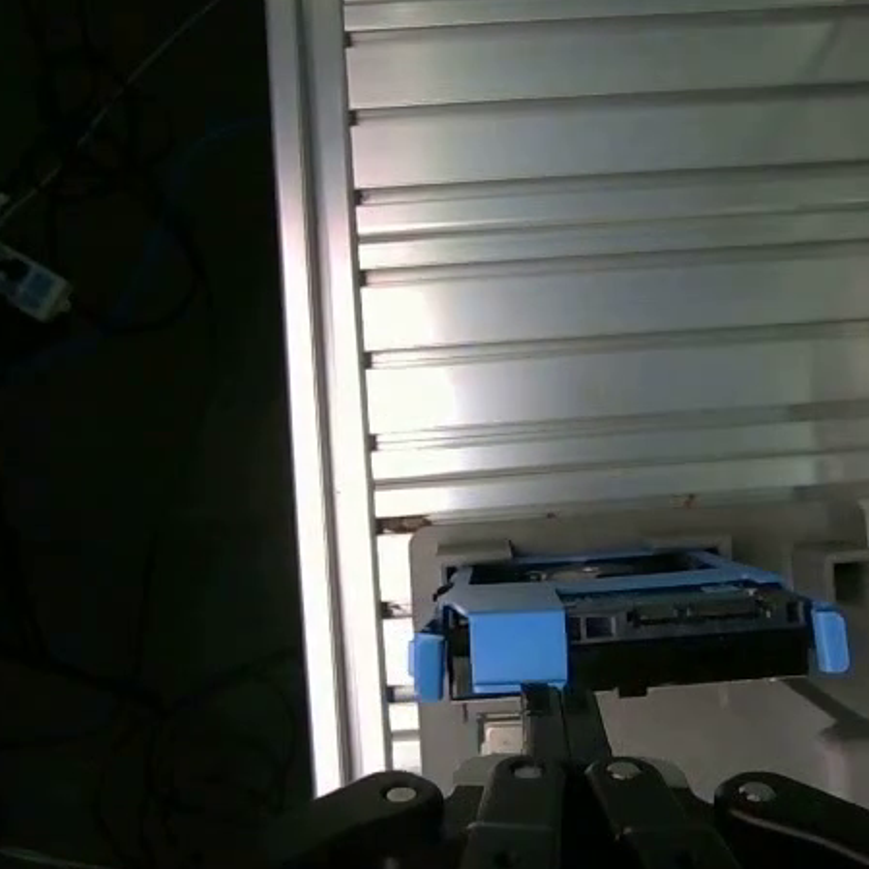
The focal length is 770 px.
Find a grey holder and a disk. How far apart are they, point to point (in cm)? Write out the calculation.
Grey holder: pixel (846, 581), depth ≈ 34.5 cm
Disk: pixel (633, 631), depth ≈ 21.1 cm
Offset in the image plane ≈ 11.8 cm
Depth offset = 34.5 − 21.1 = 13.4 cm
Distance = √(offset in the image plane² + depth offset²) = √(11.8² + 13.4²) = 17.9 cm
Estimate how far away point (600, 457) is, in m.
0.37
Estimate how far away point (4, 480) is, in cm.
116.4
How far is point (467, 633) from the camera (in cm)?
21.1
